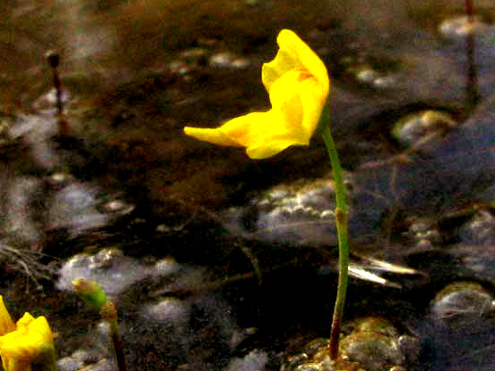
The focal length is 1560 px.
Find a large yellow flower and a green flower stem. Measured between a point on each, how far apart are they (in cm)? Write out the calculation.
Large yellow flower: at (285, 99), depth: about 14.3 cm
Green flower stem: at (342, 237), depth: about 14.8 cm
Gap in the image plane: about 1.4 cm
Depth gap = 14.8 - 14.3 = 0.5 cm
Distance = sqrt(gap in the image plane^2 + depth gap^2) = sqrt(1.4^2 + 0.5^2) = 1.5 cm
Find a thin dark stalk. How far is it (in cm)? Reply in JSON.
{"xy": [58, 92], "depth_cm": 20.0}
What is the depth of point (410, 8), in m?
0.224
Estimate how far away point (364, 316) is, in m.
0.159
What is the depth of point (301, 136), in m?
0.143
